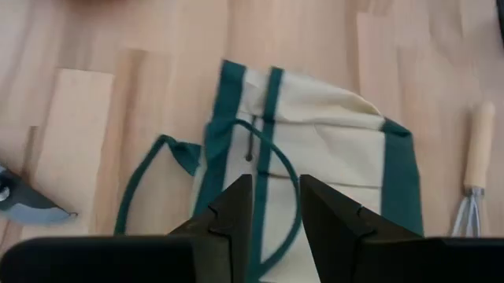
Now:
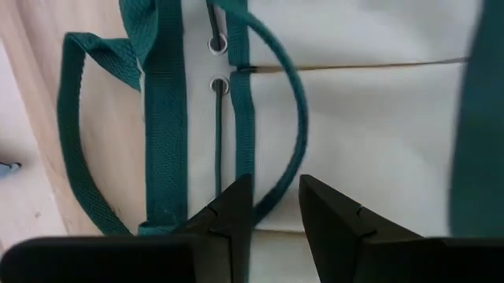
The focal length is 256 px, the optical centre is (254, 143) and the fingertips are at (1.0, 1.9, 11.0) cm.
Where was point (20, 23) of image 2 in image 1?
[123, 123]
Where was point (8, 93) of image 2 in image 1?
[93, 160]
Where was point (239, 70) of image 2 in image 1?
[259, 176]
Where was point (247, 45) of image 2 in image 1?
[268, 161]
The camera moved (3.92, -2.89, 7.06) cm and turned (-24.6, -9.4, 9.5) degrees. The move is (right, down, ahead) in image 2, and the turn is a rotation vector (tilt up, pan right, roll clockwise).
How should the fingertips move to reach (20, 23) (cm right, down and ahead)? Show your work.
In image 1: (123, 123)
Lens distortion: small
Without the rotation = (123, 123) rotated by (24.6, 9.4, -9.5) degrees = (150, 28)
Shift in x = 150 − 20 = 130 px
Pixels from centre = 150 − 254 = -104 px
Depth = (focal length × move right − pixels from centre × move ahead) / shift = (256 × 3.92 − (-104) × 7.06) / 130 = (1003.52 − (-734.24)) / 130 = 1737.76 / 130 = 13.4 cm
Right of the camera ≈ -12.4 cm
Down from the camera ≈ -6.3 cm
From the fingertips = (right, down, depth) − fingertips = (-12.4, -6.3, 13.4) − (1.0, 1.9, 11.0) = (-13.4, -8.2, 2.4) cm
Would the fingertips close on that exact spot? no
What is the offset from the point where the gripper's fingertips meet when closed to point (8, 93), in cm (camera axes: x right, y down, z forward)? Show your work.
In image 1: (93, 160)
Lens distortion: small
Without the rotation = (93, 160) rotated by (24.6, 9.4, -9.5) degrees = (137, 72)
Shift in x = 137 − 8 = 129 px
Pixels from centre = 137 − 254 = -117 px
Depth = (focal length × move right − pixels from centre × move ahead) / shift = (256 × 3.92 − (-117) × 7.06) / 129 = (1003.52 − (-826.02)) / 129 = 1829.54 / 129 = 14.2 cm
Right of the camera ≈ -13.8 cm
Down from the camera ≈ -2.9 cm
From the fingertips = (right, down, depth) − fingertips = (-13.8, -2.9, 14.2) − (1.0, 1.9, 11.0) = (-14.8, -4.8, 3.2) cm
Would the fingertips close on that exact spot? no
